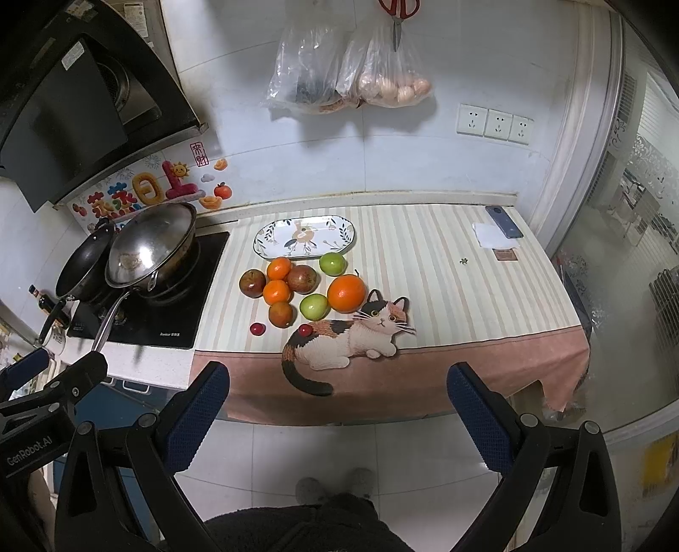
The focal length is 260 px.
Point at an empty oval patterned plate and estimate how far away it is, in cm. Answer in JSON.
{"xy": [305, 237], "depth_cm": 72.6}
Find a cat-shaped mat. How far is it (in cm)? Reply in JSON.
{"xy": [344, 339], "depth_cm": 53.9}
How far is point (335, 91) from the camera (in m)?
0.444
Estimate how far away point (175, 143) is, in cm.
50.1
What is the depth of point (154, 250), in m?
0.510
